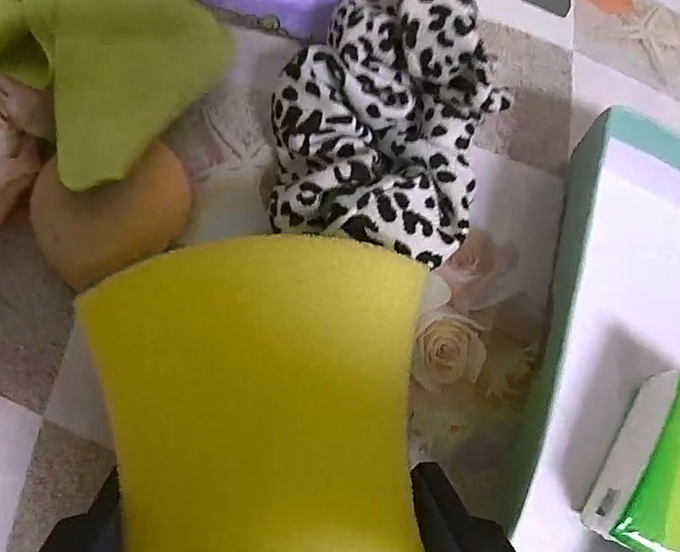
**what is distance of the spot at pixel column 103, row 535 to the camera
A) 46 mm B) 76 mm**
B)

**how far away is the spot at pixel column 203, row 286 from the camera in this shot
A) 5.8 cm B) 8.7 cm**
B)

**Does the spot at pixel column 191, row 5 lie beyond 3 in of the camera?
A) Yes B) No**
A)

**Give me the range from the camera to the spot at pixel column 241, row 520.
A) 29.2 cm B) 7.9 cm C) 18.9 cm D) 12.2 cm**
B)

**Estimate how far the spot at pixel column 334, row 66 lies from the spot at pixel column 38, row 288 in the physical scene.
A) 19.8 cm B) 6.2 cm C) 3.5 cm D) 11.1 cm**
D)

